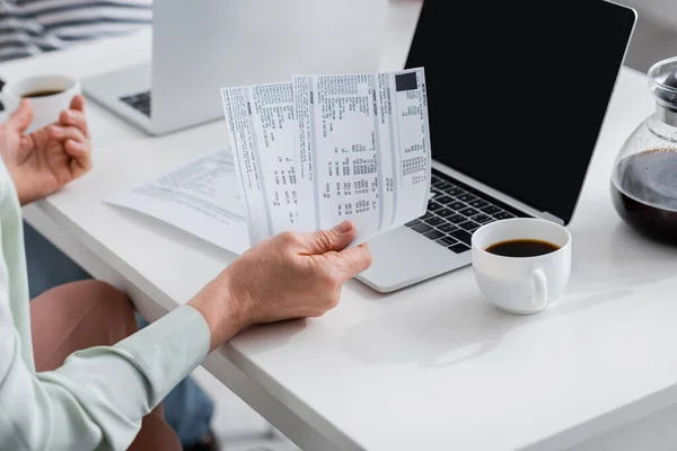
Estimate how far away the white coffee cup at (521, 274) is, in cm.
152.7
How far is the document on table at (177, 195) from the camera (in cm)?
176.9
